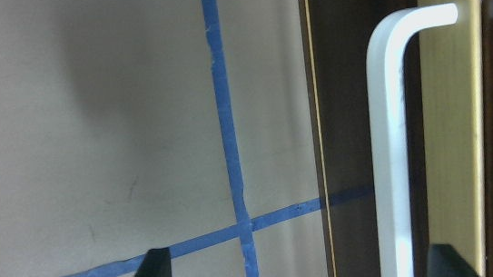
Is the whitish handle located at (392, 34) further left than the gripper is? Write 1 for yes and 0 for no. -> 0
